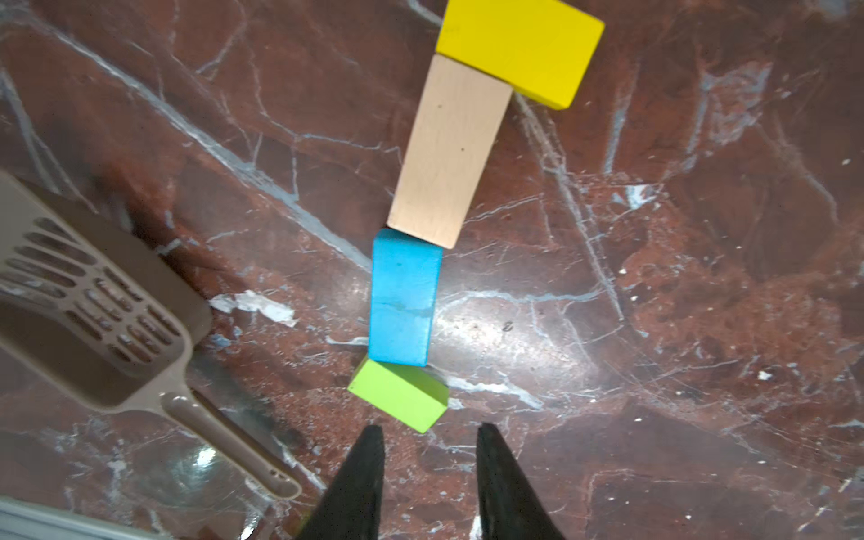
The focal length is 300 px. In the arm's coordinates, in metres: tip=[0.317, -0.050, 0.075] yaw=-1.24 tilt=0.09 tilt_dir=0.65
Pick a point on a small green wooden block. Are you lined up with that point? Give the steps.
Small green wooden block: pixel (398, 394)
Going straight down, the gripper lands at: (433, 338)
Error right in the image ≈ -0.019 m
Error up in the image ≈ -0.035 m
Image right, in the arm's axes = (cos(yaw), sin(yaw)) = (cos(-1.24), sin(-1.24)) = (0.325, -0.946)
Image up, in the arm's axes = (-sin(yaw), cos(yaw)) = (0.946, 0.325)
Move = error right × image right + error up × image up = -0.019 × (0.325, -0.946) + (-0.035) × (0.946, 0.325) = (-0.039, 0.007) m
New position = tip + move = (0.317, -0.050) + (-0.039, 0.007) = (0.278, -0.043) m
Distance to move = √((-0.039)² + 0.007²) = 0.040 m
Lined up (within 0.02 m)? 0.040 ≥ 0.02, so no
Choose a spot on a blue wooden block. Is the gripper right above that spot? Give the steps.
Blue wooden block: pixel (404, 297)
Going straight down, the gripper lands at: (433, 338)
Error right in the image ≈ -0.013 m
Error up in the image ≈ 0.020 m
Image right, in the arm's axes = (cos(yaw), sin(yaw)) = (cos(-1.24), sin(-1.24)) = (0.325, -0.946)
Image up, in the arm's axes = (-sin(yaw), cos(yaw)) = (0.946, 0.325)
Move = error right × image right + error up × image up = -0.013 × (0.325, -0.946) + 0.020 × (0.946, 0.325) = (0.015, 0.019) m
New position = tip + move = (0.317, -0.050) + (0.015, 0.019) = (0.332, -0.031) m
Distance to move = √(0.015² + 0.019²) = 0.024 m
Lined up (within 0.02 m)? 0.024 ≥ 0.02, so no
